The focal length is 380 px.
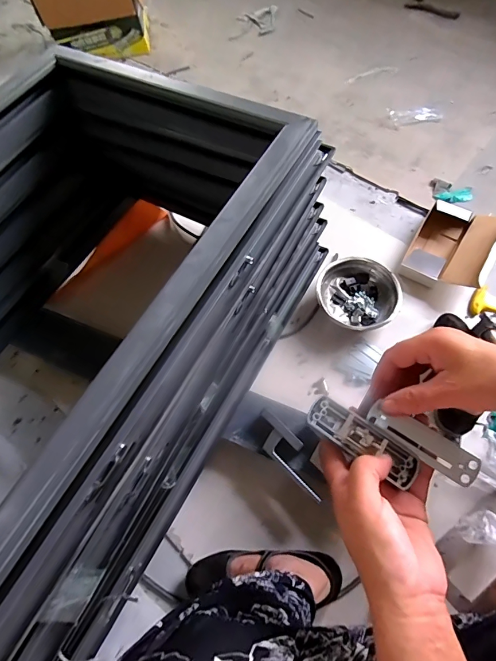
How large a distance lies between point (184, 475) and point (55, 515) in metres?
0.291

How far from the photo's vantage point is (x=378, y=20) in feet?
4.502

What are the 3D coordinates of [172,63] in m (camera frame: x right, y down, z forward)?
(-0.268, -0.963, 1.350)

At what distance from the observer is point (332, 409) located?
13.38 inches

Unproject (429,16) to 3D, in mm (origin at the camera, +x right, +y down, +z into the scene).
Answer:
(719, -1244, 1412)

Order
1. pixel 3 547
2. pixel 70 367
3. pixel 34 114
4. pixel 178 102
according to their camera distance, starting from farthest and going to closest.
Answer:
1. pixel 70 367
2. pixel 34 114
3. pixel 178 102
4. pixel 3 547

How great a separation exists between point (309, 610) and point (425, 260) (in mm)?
709

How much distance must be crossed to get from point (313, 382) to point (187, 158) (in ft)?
1.740

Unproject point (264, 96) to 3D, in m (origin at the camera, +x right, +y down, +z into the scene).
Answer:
(0.056, -0.774, 1.224)

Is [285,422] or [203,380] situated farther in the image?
[285,422]

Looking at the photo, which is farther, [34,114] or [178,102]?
[34,114]

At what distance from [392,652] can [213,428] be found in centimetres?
48.5

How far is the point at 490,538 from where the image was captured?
588 mm

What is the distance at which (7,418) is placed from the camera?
33.99 inches

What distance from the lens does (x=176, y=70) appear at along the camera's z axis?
136.4 centimetres

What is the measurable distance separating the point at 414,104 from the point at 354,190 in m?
0.440

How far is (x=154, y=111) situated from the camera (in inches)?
26.57

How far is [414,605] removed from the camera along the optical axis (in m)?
0.248

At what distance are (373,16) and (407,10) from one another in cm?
16.9

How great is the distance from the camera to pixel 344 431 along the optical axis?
13.12 inches

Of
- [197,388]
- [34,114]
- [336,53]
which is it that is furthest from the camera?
[336,53]

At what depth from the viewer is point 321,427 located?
332 mm

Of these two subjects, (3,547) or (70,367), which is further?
(70,367)
